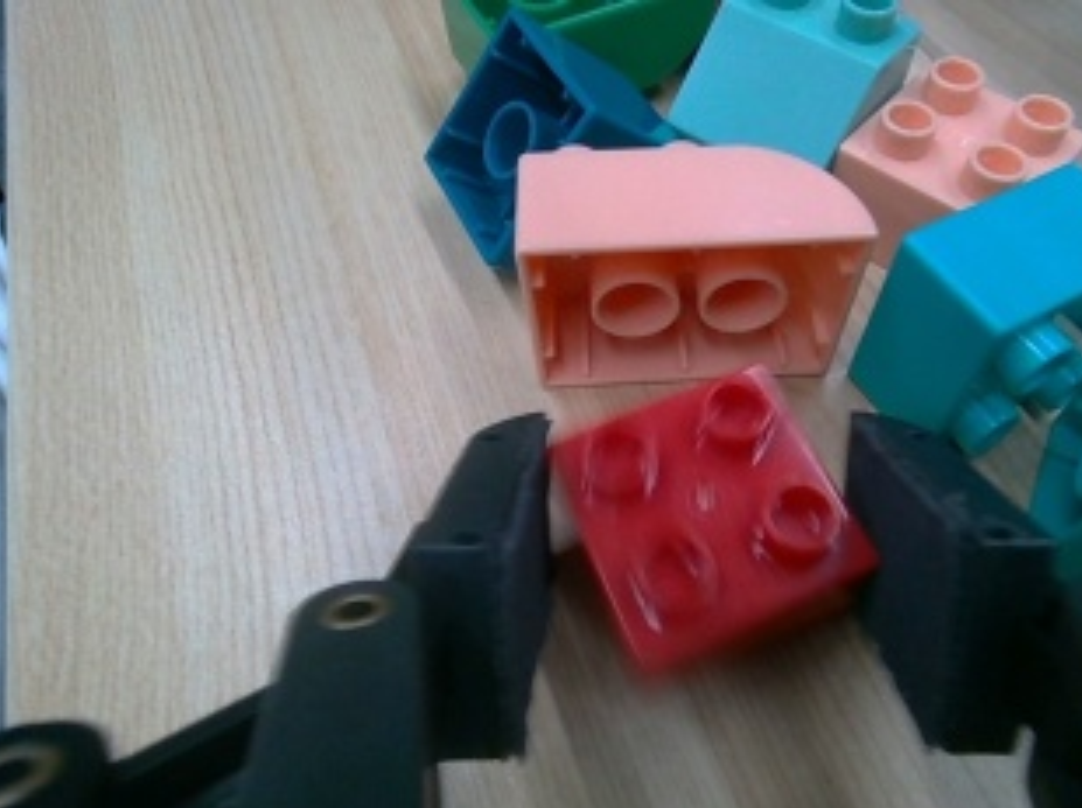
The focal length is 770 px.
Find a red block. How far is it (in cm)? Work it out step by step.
Location: (726, 547)
Opposite edges: (668, 401), (764, 633)
Span in the image = √((764 − 668)² + (633 − 401)²) = 251 px
Real span ≈ 3.2 cm
Depth = focal length × real span / span in the image = 770 × 3.2 / 251 = 9.8 cm
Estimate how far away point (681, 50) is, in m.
0.151
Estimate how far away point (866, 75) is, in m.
0.124
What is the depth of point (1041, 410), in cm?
11.8
